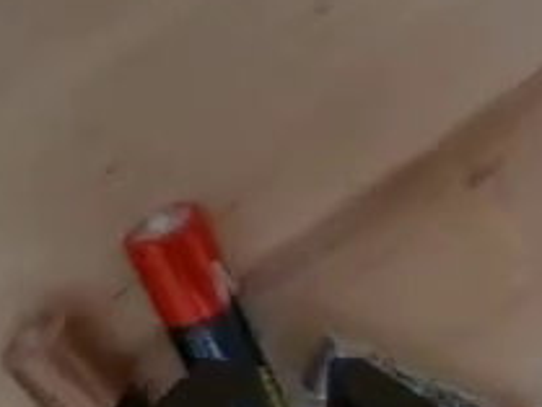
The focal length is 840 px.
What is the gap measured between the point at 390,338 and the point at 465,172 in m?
0.032

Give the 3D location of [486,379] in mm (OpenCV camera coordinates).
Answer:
(40, 33, 161)

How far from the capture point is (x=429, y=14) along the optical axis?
5.46 inches

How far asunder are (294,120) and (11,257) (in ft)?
0.169

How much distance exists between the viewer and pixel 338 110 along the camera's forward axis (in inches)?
5.51

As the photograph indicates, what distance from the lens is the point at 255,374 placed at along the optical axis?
135 millimetres

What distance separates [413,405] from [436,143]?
0.065m

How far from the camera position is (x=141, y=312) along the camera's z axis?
143mm

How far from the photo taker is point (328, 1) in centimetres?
13.5

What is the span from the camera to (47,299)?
13.9 centimetres

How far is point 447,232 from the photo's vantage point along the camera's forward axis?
0.493 ft

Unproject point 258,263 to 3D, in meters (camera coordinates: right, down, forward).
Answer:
(-0.003, 0.010, 0.144)

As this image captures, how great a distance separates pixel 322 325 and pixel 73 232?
4.7 cm

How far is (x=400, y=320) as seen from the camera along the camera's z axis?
0.153 metres

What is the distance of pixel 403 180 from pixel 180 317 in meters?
0.045

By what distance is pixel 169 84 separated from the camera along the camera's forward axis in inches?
5.24

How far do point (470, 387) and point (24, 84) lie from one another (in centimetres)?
9.8

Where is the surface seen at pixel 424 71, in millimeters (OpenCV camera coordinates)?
(25, -21, 141)
